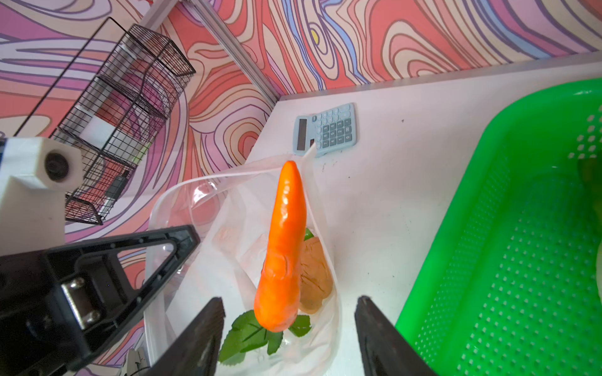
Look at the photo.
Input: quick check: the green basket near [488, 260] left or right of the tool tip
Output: right
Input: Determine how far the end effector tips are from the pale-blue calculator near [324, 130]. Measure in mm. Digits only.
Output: 446
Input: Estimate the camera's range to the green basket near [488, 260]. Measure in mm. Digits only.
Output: 252
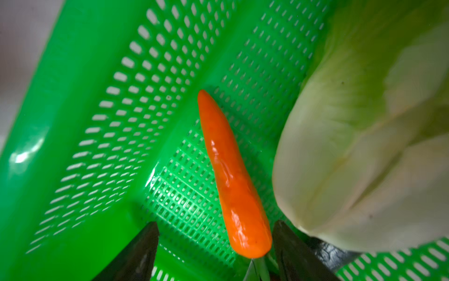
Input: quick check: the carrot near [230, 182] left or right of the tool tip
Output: right
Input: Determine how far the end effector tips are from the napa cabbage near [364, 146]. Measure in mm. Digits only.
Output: 86
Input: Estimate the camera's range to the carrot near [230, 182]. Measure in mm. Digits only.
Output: 130
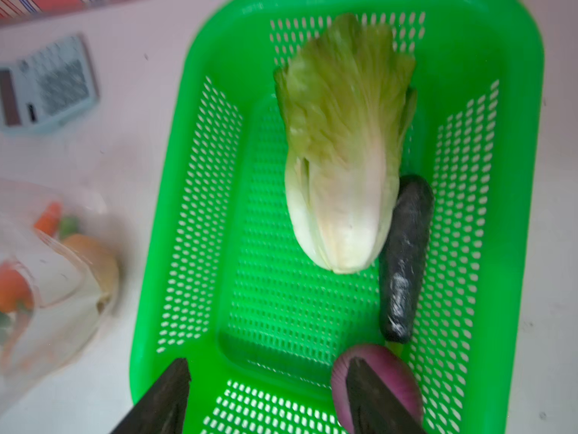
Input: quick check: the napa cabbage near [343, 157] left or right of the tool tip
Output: right
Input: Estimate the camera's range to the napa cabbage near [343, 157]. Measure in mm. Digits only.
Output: 185
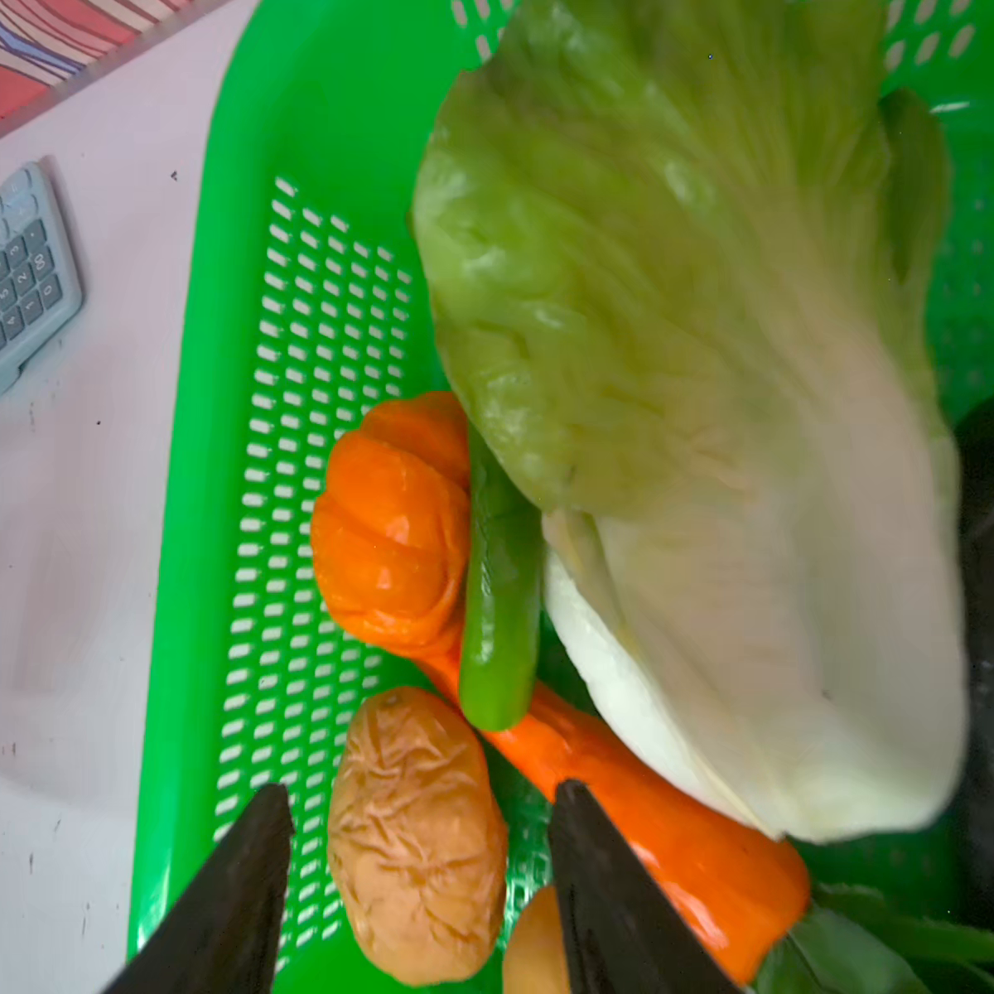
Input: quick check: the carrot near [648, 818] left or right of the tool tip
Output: right
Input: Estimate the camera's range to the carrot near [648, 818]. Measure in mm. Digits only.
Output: 153
